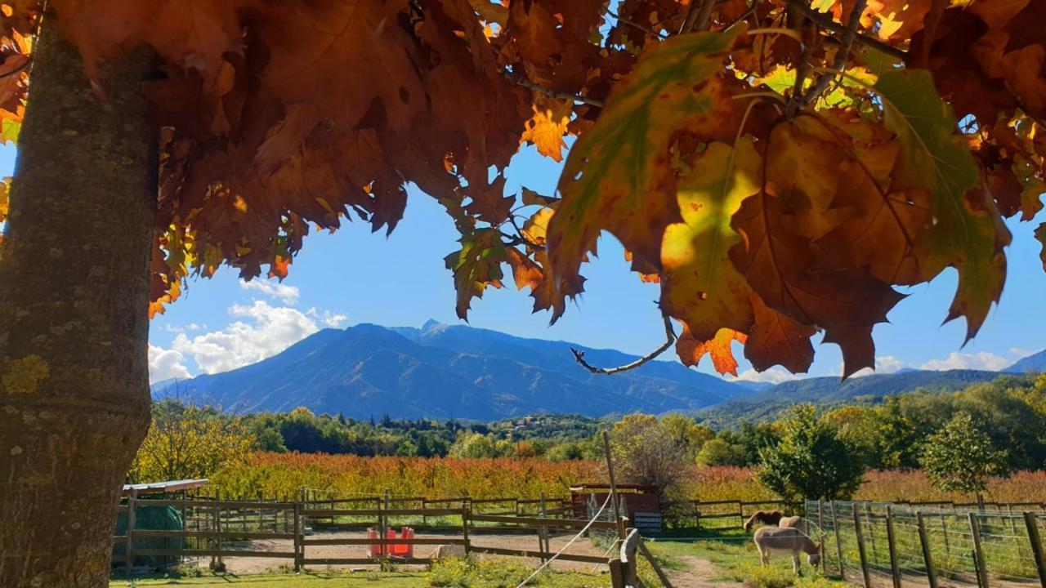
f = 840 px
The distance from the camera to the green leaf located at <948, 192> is 20.0in.
